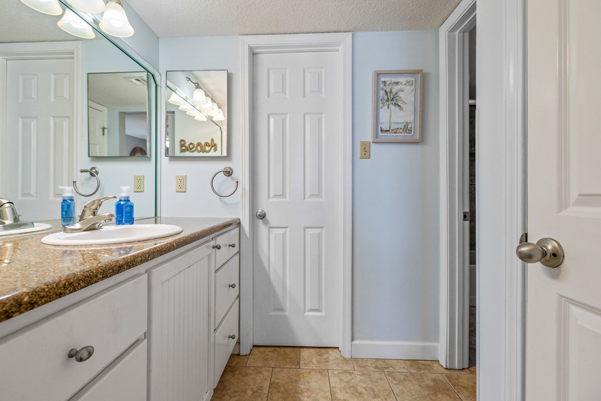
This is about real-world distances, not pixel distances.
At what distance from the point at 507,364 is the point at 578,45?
2.50ft

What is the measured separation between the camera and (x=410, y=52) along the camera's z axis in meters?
1.69

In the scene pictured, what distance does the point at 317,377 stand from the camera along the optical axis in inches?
59.3

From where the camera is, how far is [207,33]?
5.57 ft

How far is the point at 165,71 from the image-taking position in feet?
5.70

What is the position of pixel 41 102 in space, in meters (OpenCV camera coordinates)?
(-0.93, -0.35, 0.93)

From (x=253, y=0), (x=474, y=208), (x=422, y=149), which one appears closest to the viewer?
(x=253, y=0)

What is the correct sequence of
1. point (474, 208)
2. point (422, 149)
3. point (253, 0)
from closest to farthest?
point (253, 0) → point (422, 149) → point (474, 208)

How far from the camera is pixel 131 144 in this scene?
5.05ft

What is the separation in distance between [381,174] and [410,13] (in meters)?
0.92

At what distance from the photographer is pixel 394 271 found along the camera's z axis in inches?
67.8

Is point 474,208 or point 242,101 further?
point 474,208

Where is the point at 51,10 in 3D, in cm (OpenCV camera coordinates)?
(-96, -73, 99)

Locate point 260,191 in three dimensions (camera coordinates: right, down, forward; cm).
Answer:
(-27, -6, 179)

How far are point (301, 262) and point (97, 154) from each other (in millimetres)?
1286

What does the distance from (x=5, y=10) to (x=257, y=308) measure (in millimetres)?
1780

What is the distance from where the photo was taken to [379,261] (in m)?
1.73

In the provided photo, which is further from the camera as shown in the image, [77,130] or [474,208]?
[474,208]

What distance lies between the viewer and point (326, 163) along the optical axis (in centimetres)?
177

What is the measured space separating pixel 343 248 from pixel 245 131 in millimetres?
978

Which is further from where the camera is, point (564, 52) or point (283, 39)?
point (283, 39)

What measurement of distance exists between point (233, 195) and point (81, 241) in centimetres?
105

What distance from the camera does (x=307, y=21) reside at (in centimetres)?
159
